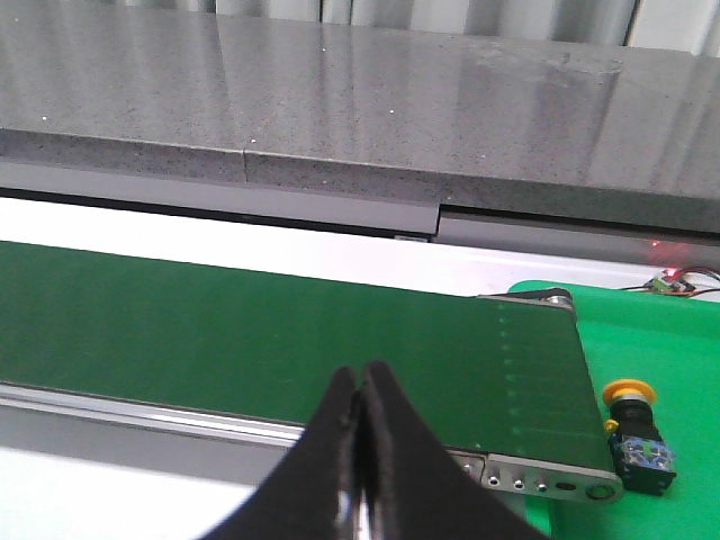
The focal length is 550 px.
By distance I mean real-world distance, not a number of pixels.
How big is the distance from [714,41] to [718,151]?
502mm

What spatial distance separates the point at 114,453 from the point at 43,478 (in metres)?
0.046

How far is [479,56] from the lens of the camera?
0.951 m

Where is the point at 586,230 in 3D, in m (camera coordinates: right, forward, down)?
(0.256, 0.620, -0.030)

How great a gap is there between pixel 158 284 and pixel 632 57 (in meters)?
0.924

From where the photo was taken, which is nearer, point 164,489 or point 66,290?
point 164,489

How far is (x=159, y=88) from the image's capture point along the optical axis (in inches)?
29.42

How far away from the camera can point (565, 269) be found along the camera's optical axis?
0.613 metres

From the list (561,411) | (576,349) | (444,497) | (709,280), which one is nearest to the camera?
(444,497)

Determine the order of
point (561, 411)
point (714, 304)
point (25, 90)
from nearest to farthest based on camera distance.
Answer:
point (561, 411), point (714, 304), point (25, 90)

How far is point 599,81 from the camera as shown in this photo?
86.9 cm

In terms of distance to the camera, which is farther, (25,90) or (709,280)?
(25,90)

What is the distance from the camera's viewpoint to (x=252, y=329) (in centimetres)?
41.5

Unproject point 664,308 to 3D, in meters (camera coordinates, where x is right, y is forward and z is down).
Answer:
(0.287, 0.521, 0.048)

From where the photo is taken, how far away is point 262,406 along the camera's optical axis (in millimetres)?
357

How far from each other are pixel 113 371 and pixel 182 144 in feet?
1.020

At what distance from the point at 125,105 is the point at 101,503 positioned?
48.9cm

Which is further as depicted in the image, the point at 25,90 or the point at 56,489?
the point at 25,90

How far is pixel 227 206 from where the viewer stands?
664 millimetres

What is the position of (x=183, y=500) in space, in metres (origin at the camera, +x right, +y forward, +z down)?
(-0.117, 0.379, 0.165)

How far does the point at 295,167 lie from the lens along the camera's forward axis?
1.983ft

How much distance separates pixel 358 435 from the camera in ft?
0.286

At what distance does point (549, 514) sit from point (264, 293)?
10.06 inches
